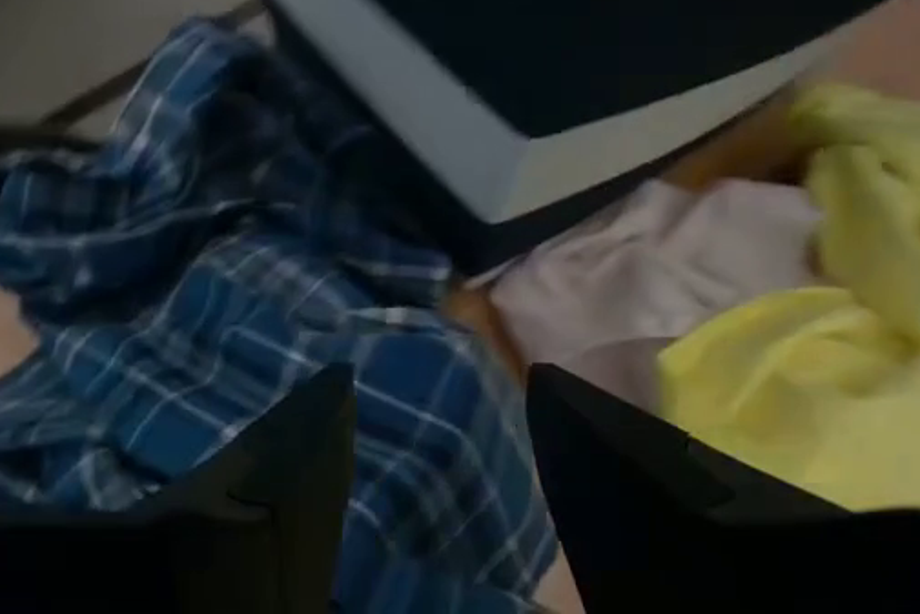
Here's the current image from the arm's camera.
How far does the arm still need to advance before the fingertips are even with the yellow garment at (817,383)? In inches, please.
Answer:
5.4 in
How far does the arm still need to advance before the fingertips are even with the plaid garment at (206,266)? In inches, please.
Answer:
5.5 in
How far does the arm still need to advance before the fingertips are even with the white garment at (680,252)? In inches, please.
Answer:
9.1 in
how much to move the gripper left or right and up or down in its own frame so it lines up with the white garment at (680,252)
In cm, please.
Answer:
right 15.6 cm, down 3.9 cm
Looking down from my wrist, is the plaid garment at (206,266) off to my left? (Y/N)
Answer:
Y
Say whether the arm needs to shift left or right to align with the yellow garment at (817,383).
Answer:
right
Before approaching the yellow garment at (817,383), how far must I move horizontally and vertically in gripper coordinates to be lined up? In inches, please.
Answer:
right 7.1 in, down 2.9 in
